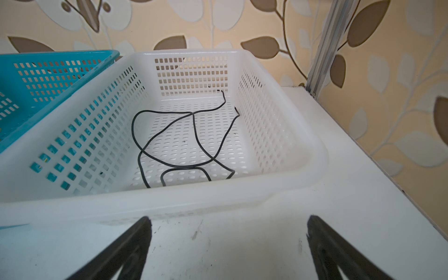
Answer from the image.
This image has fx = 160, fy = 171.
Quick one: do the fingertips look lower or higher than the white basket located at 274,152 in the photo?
lower
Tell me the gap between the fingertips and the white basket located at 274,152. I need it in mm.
117
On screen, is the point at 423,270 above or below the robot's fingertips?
below
